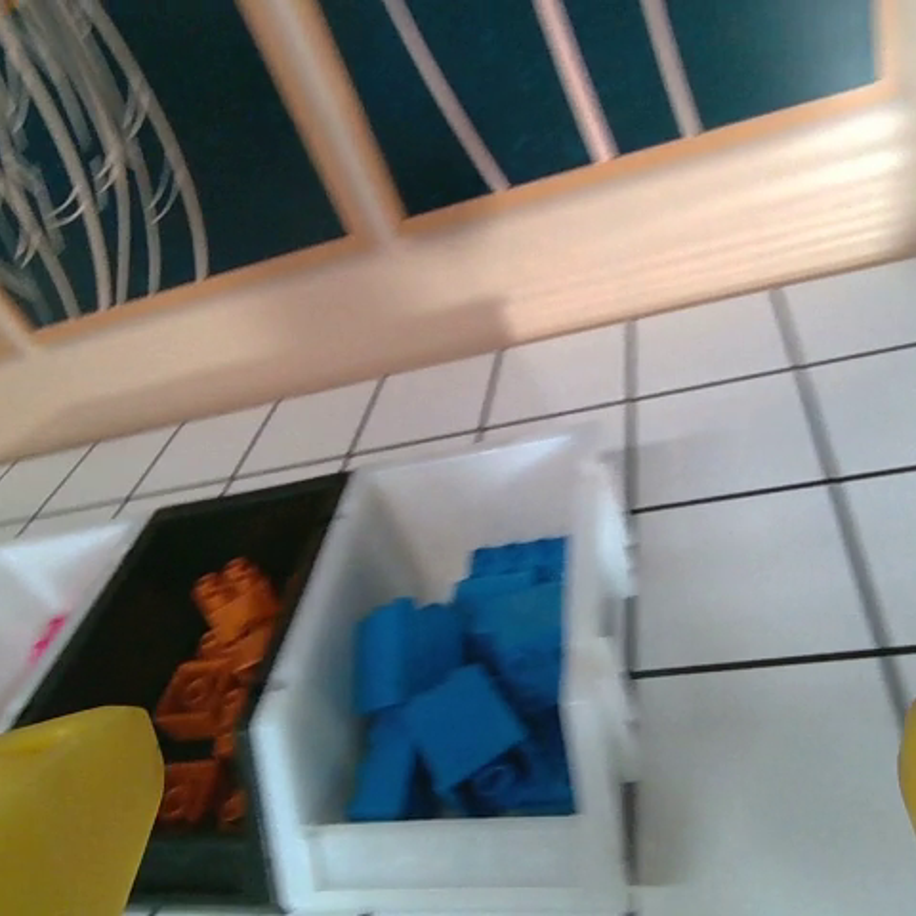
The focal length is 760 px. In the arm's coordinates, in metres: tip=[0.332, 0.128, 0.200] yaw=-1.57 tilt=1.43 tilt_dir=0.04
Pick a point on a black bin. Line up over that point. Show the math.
Black bin: at (145, 628)
Where the gripper would land: below the image
Gap right in the image ≈ -0.232 m
Gap up in the image ≈ 0.198 m
Image right, in the arm's axes = (cos(yaw), sin(yaw)) = (cos(-1.57), sin(-1.57)) = (0.001, -1.000)
Image up, in the arm's axes = (-sin(yaw), cos(yaw)) = (1.000, 0.001)
Move = gap right · image right + gap up · image up = -0.232 · (0.001, -1.000) + 0.198 · (1.000, 0.001) = (0.198, 0.232) m
Target = tip + move = (0.332, 0.128) + (0.198, 0.232) = (0.530, 0.360) m
Distance to move = √(0.198² + 0.232²) = 0.305 m
Lined up to begin with (within 0.02 m)? 0.305 ≥ 0.02, so no
